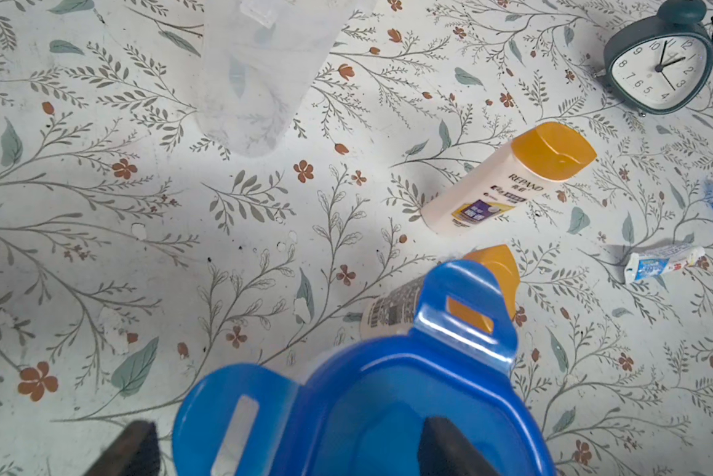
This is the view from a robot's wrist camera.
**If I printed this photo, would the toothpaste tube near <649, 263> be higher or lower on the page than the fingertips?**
higher

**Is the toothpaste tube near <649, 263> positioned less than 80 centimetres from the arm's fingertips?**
yes

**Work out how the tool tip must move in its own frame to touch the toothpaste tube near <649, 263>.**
30.2 centimetres to the right, 11.2 centimetres down and 23.3 centimetres forward

